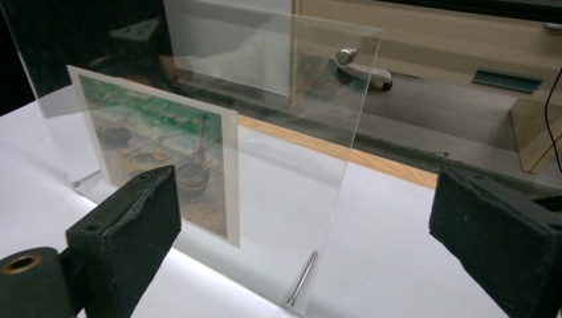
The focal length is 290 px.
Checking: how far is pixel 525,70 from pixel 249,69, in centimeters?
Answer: ~133.3 cm
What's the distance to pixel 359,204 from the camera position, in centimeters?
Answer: Close to 35.7 cm.
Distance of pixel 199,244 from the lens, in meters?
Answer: 0.314 m from the camera.
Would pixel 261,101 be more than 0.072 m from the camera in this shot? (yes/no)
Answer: yes
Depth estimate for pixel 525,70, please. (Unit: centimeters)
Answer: That's 107.3 cm.
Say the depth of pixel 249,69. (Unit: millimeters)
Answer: Its depth is about 168 mm.
